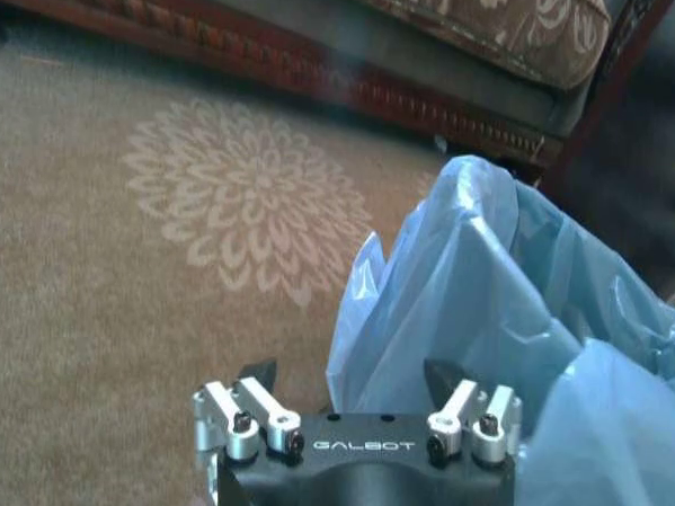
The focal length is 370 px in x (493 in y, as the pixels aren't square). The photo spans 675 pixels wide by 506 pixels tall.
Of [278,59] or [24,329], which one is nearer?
[24,329]

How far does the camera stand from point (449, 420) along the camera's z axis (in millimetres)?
124

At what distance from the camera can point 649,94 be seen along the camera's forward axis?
58.9 centimetres

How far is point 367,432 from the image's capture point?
5.04 inches

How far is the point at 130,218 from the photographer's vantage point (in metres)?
0.49

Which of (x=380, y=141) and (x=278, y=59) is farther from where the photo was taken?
(x=380, y=141)

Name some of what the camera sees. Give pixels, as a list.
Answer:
- bag [476,293]

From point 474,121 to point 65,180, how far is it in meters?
0.97

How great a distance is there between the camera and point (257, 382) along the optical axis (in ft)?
0.50

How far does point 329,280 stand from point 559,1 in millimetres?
771

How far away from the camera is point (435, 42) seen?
853 millimetres

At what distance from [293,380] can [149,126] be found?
0.43 meters

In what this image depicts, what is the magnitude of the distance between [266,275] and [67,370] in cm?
25.0

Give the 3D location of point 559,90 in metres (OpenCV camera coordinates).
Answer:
(0.680, -0.373, 1.122)

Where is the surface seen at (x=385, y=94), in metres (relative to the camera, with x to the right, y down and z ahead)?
(0.115, -0.283, 0.868)

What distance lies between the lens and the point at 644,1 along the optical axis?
1.07 meters

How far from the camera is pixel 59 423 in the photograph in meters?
0.32

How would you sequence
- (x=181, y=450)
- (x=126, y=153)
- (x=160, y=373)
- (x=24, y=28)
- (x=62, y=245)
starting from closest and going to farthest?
(x=181, y=450), (x=160, y=373), (x=62, y=245), (x=126, y=153), (x=24, y=28)
